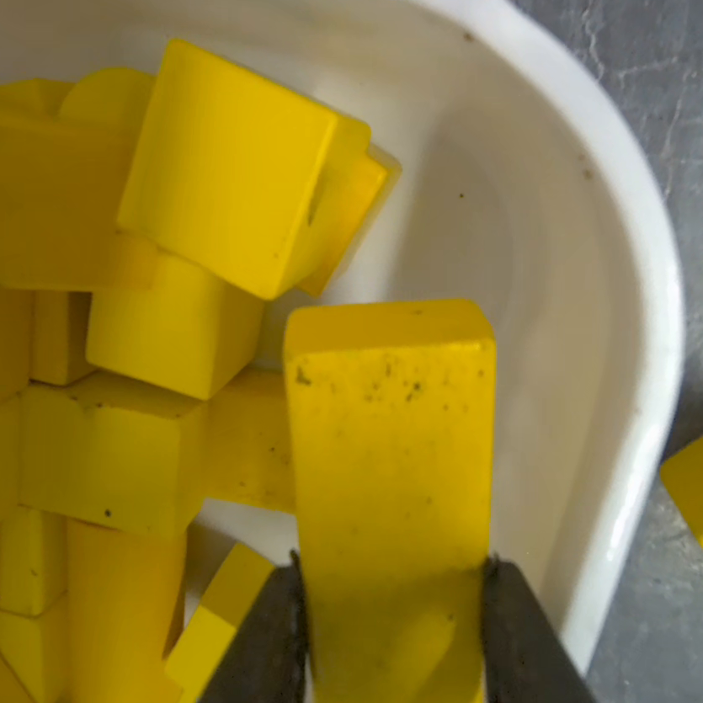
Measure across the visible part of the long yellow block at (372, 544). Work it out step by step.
Real span ≈ 2.7 cm
Edges: (299, 544), (488, 544)
Span in the image = 488 - 299 = 189 px
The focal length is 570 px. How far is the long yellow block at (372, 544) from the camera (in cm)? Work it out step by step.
Distance from the camera = focal length × real span / span in the image = 570 × 2.7 / 189 = 8.1 cm
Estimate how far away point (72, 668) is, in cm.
15.1
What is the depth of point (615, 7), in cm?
13.0
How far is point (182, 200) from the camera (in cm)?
9.4
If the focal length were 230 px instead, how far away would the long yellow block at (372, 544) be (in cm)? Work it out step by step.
Distance from the camera = focal length × real span / span in the image = 230 × 2.7 / 189 = 3.3 cm
